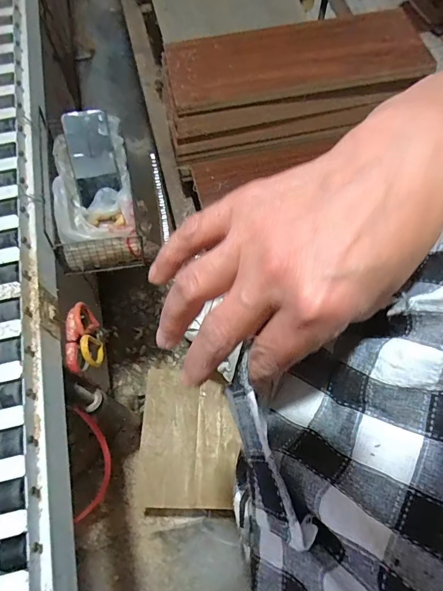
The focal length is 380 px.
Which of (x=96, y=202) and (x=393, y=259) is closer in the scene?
(x=393, y=259)

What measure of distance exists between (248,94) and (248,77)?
0.112ft

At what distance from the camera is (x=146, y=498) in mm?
952

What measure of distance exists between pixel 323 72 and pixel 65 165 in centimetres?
48.4

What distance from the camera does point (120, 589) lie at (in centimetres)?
109.2

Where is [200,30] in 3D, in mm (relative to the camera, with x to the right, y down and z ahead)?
(-64, -790, 1147)

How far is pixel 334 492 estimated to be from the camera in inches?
6.78

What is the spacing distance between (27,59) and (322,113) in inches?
21.56

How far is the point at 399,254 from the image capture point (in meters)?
0.15

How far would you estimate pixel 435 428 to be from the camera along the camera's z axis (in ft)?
0.58

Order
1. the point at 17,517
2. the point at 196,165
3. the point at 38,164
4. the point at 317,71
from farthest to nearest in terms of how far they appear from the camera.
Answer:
1. the point at 196,165
2. the point at 317,71
3. the point at 38,164
4. the point at 17,517

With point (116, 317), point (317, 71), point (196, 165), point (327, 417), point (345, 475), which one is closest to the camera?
point (345, 475)

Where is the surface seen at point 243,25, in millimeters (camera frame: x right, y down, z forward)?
(66, -814, 1160)

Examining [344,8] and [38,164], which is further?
[344,8]

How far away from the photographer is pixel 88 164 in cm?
69.1

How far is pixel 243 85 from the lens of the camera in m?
0.67

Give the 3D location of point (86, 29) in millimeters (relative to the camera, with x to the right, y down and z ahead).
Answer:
(-678, -1338, 1934)

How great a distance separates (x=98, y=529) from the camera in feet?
3.75

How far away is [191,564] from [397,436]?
120.3 cm

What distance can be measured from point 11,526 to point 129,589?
963 mm

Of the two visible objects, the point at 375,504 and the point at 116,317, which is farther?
the point at 116,317

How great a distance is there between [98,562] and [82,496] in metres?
0.23

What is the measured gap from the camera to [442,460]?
0.17 m
